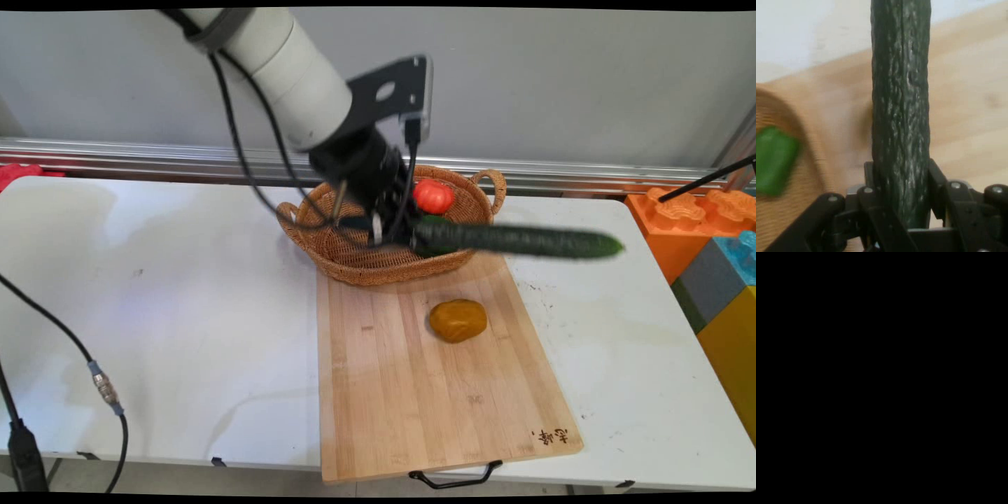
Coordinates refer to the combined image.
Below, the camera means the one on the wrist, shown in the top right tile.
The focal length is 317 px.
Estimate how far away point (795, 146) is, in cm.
40.5
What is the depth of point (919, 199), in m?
0.154
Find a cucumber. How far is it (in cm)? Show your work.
Pixel: (901, 105)
Edge pixels: (873, 114), (928, 114)
Span in the image = 928 - 873 = 55 px
Physical span ≈ 2.8 cm
Distance = focal length * physical span / span in the image = 317 * 2.8 / 55 = 16.1 cm
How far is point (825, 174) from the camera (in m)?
0.356
